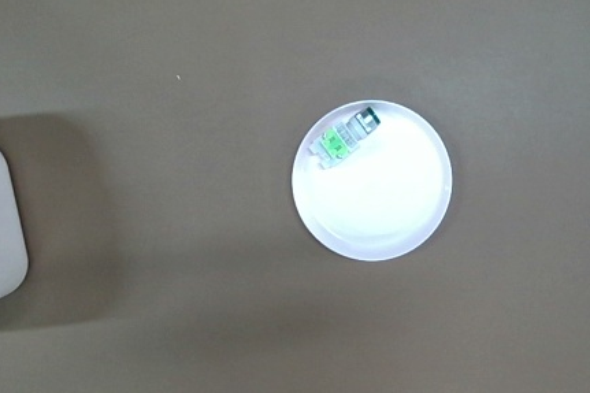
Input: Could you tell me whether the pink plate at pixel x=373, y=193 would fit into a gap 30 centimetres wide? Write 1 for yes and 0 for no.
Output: 1
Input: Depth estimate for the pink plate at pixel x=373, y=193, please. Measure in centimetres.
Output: 63.0
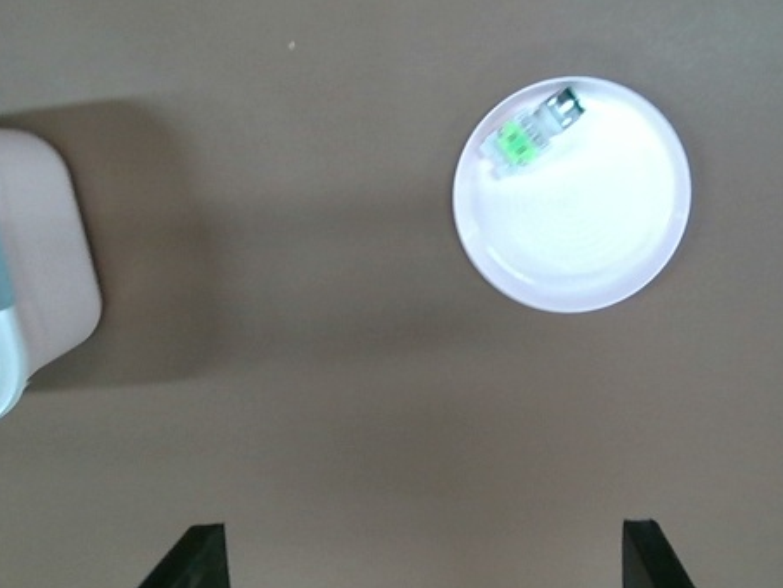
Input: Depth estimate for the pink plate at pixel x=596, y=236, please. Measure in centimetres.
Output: 54.8
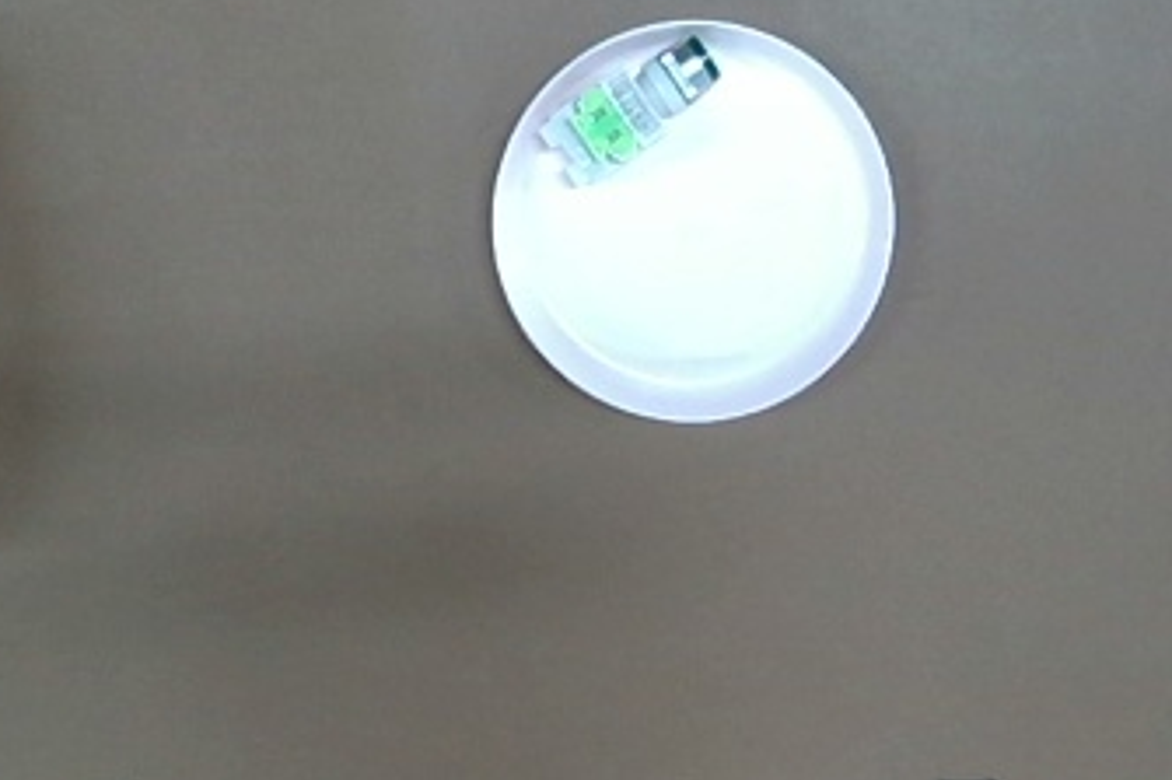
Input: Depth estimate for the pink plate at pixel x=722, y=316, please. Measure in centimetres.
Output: 64.3
